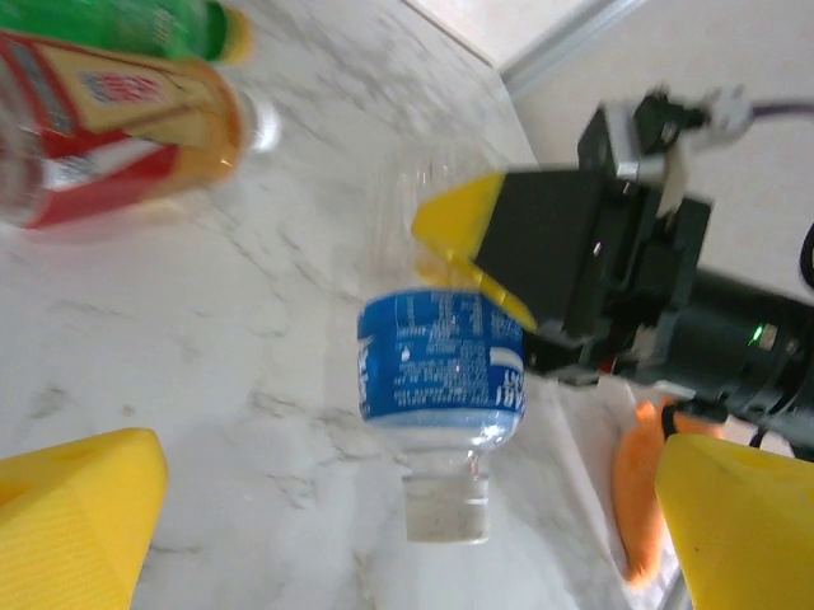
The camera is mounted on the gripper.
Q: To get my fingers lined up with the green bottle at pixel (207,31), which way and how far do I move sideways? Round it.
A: Probably 11 centimeters to the left.
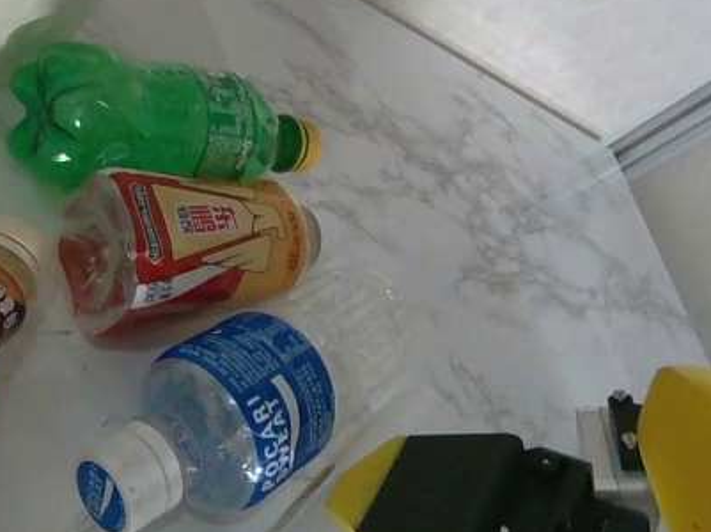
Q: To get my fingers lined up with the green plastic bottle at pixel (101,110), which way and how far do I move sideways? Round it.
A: Probably 8 centimeters to the left.
